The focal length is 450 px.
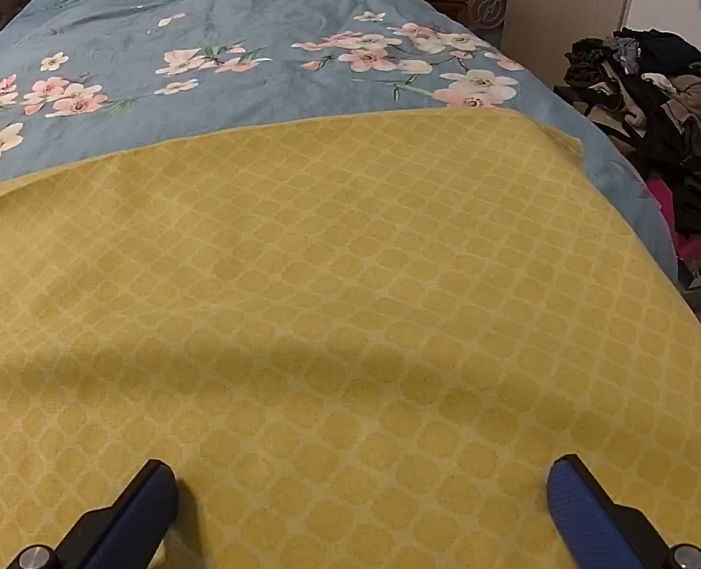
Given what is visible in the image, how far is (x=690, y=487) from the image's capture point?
94mm

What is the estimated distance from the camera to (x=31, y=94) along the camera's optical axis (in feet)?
1.798

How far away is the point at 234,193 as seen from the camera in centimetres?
18.9

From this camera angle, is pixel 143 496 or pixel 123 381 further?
pixel 123 381

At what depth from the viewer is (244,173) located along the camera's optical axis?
0.200 metres

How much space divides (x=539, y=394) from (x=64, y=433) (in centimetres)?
14.4

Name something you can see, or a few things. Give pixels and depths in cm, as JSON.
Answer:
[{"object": "blanket", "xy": [327, 302], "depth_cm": 14.2}]

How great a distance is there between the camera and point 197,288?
0.495 ft

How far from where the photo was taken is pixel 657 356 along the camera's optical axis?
0.122 metres

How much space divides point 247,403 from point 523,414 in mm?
77

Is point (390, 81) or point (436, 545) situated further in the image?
point (390, 81)

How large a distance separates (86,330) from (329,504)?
105 millimetres

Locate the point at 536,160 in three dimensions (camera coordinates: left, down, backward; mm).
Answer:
(-90, -62, -201)

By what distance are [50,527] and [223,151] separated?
18.1 centimetres

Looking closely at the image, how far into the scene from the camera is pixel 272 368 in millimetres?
127

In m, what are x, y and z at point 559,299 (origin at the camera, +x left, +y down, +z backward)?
(-0.070, 0.004, -0.139)

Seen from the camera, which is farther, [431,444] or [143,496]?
[431,444]

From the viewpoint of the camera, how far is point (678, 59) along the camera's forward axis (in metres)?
0.919
